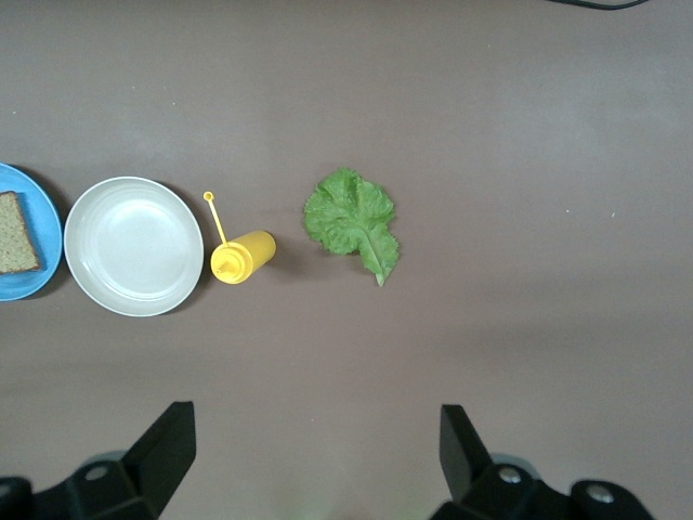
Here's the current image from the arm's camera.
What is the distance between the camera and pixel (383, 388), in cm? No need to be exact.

~64 cm.

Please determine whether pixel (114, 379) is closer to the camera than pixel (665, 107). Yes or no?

No.

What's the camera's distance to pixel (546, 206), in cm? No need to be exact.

~58 cm.

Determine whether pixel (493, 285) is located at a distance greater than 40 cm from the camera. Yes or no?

Yes.

